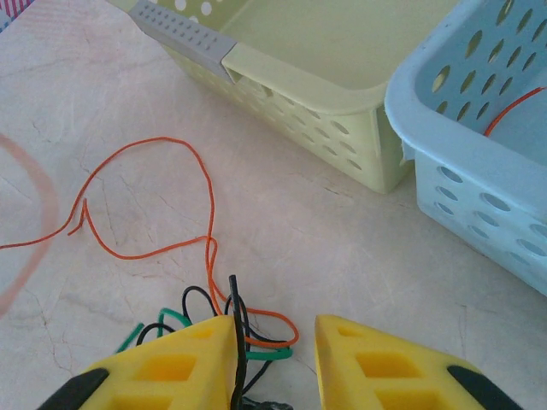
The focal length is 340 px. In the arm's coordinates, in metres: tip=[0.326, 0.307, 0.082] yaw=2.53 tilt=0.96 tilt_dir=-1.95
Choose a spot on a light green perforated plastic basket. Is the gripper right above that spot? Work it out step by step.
Light green perforated plastic basket: pixel (279, 73)
Going straight down, the gripper lands at: (322, 348)
Error right in the picture ≈ 0.009 m, after correcting for the viewing angle (in raw pixels, the point is left of the landing spot)
Error up in the picture ≈ 0.078 m
Picture right, in the arm's axes = (cos(yaw), sin(yaw)) = (cos(2.53), sin(2.53)) = (-0.819, 0.574)
Picture up, in the arm's axes = (-sin(yaw), cos(yaw)) = (-0.574, -0.819)
Move = error right × picture right + error up × picture up = 0.009 × (-0.819, 0.574) + 0.078 × (-0.574, -0.819) = (-0.052, -0.059) m
Target = tip + move = (0.326, 0.307) + (-0.052, -0.059) = (0.274, 0.248) m
Length of the move = √((-0.052)² + (-0.059)²) = 0.079 m
Lined up (within 0.02 m)? 0.079 ≥ 0.02, so no
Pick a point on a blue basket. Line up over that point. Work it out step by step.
Blue basket: pixel (481, 184)
Going straight down, the gripper lands at: (322, 348)
Error right in the picture ≈ 0.055 m
Error up in the picture ≈ 0.028 m
Picture right, in the arm's axes = (cos(yaw), sin(yaw)) = (cos(2.53), sin(2.53)) = (-0.819, 0.574)
Picture up, in the arm's axes = (-sin(yaw), cos(yaw)) = (-0.574, -0.819)
Move = error right × picture right + error up × picture up = 0.055 × (-0.819, 0.574) + 0.028 × (-0.574, -0.819) = (-0.061, 0.009) m
Target = tip + move = (0.326, 0.307) + (-0.061, 0.009) = (0.265, 0.316) m
Length of the move = √((-0.061)² + 0.009²) = 0.062 m
Lined up to begin with (within 0.02 m)? 0.062 ≥ 0.02, so no
